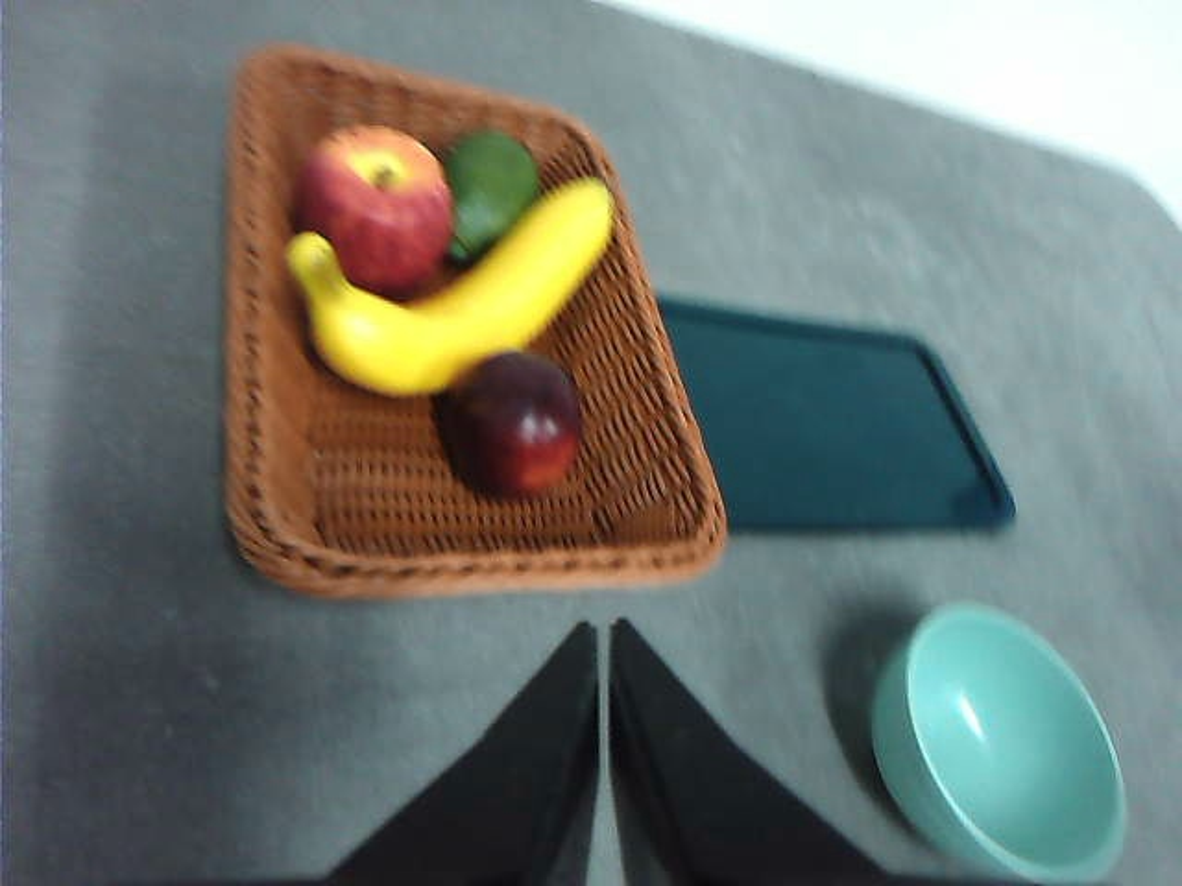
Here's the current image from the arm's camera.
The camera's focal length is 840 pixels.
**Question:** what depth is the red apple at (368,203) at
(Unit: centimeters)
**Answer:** I'd estimate 35.7 cm.

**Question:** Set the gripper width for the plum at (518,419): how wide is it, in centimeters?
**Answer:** The plum at (518,419): about 6.3 cm.

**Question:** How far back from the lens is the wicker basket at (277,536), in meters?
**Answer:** About 0.272 m from the camera.

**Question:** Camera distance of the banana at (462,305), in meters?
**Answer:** Depth: 0.379 m.

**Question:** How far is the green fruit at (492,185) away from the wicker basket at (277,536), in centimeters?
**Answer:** I'd say 22.0 cm.

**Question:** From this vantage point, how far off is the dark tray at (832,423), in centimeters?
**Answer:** 52.5 cm, roughly.

